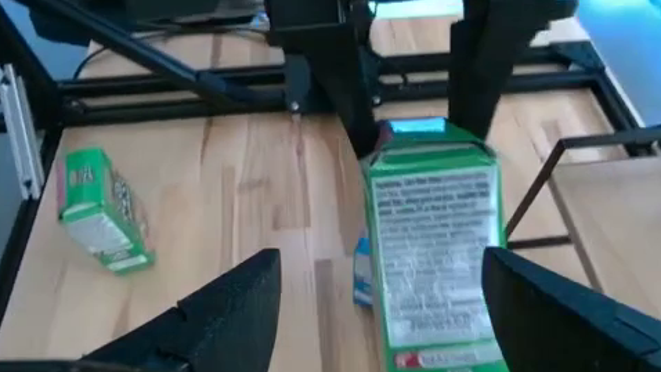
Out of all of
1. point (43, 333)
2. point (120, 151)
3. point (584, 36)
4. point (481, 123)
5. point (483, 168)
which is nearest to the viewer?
point (483, 168)

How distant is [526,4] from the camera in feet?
0.44

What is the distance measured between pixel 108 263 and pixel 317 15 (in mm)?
406

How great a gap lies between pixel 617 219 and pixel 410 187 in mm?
287

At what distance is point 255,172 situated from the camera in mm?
555

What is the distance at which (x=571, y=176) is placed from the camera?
0.36 m

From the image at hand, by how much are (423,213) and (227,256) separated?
391 millimetres

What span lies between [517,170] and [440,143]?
453 mm

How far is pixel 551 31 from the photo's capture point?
0.68m

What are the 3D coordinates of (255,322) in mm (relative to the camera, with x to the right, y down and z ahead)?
(-14, 26, 85)

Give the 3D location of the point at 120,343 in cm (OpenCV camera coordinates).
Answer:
(-3.0, 2.2, 6.4)

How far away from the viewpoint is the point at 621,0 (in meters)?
2.21

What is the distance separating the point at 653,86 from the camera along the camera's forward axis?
1.85 m

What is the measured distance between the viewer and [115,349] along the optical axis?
0.06 metres

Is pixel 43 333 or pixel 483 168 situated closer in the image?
pixel 483 168

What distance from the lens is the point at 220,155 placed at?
0.57m

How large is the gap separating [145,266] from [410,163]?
0.42m

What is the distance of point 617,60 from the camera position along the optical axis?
6.390 feet

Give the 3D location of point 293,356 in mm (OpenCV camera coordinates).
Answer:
(-35, 163, 430)

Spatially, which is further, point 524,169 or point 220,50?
point 220,50

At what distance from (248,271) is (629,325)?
6.7 cm

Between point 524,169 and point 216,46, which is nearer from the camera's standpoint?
point 524,169

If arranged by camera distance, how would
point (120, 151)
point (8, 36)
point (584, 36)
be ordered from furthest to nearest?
point (584, 36) > point (120, 151) > point (8, 36)
